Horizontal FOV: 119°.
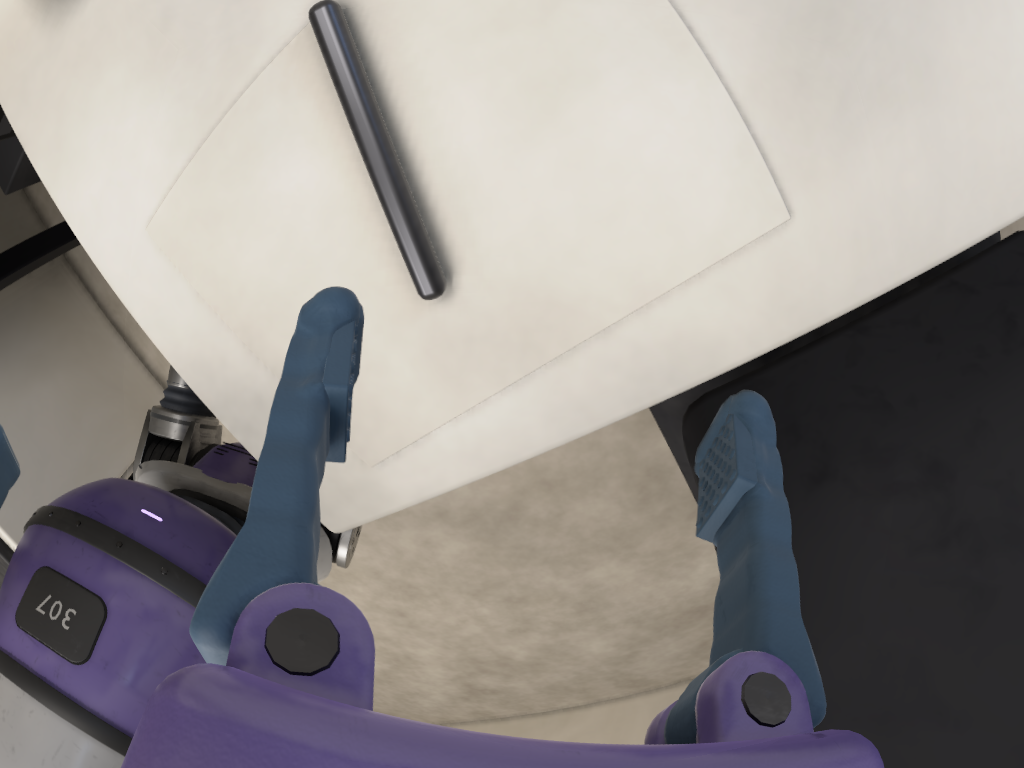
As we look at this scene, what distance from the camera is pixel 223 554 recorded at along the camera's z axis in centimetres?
48.1

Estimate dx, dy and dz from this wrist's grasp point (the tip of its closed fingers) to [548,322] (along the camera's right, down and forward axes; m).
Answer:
(0.010, -0.032, 0.123)

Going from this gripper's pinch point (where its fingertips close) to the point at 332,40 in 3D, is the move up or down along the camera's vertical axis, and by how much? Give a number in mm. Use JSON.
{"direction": "up", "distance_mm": 151}

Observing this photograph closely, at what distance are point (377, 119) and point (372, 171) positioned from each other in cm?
2.5

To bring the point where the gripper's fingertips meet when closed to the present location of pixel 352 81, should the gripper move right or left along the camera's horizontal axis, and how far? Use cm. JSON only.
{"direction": "left", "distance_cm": 7.9}

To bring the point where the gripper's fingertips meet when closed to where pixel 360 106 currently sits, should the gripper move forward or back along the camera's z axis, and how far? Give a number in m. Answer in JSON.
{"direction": "forward", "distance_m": 0.054}

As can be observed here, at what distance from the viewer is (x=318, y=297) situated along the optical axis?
0.376 feet

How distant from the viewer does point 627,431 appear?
1277mm

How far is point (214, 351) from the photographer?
11.20 inches

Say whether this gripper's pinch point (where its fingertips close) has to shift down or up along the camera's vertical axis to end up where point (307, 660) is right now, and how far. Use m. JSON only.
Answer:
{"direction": "down", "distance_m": 0.033}

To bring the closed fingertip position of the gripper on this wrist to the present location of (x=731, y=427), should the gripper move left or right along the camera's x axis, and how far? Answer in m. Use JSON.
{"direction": "right", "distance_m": 0.049}

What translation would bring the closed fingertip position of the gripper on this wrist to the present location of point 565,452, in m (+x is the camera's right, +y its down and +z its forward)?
(0.136, 0.187, 1.191)

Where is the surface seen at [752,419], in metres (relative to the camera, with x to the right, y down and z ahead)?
(0.064, 0.009, 0.121)

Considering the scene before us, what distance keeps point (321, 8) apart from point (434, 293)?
15.0cm

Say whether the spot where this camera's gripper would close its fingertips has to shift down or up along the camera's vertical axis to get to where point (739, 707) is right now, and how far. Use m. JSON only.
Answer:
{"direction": "down", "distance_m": 0.046}

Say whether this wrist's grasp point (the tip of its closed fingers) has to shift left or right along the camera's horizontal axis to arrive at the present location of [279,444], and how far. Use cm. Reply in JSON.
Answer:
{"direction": "left", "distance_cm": 5.0}

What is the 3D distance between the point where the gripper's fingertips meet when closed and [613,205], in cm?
12.8

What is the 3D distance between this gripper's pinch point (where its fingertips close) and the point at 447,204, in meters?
0.132

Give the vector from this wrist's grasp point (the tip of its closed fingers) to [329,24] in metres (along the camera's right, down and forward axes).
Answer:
(-0.089, -0.158, 0.032)
